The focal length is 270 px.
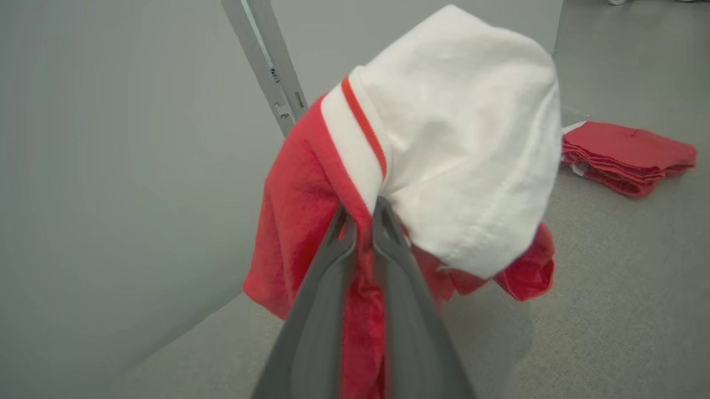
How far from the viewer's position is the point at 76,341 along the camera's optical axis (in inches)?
20.57

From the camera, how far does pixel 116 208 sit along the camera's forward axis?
0.474m

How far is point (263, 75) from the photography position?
524 mm

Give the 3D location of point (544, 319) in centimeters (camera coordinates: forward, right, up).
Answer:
(26.7, 19.4, -13.1)

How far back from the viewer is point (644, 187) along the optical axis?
32.9 centimetres

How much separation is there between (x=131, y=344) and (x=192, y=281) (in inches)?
7.95

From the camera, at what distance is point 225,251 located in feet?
2.094

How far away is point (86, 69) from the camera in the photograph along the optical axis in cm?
37.6

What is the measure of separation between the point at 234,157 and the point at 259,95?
5.36 inches

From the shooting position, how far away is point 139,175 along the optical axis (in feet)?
1.554

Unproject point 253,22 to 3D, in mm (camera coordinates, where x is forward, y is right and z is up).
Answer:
(478, -181, 302)

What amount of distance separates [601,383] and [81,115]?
2.347ft

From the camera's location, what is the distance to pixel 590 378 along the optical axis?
0.738ft

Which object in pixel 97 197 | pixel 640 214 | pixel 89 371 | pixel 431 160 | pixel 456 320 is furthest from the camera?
pixel 89 371

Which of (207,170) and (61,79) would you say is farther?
(207,170)

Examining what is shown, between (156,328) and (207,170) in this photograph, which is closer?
(207,170)

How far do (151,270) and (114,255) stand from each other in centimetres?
7.5

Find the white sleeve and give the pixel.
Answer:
(466, 139)
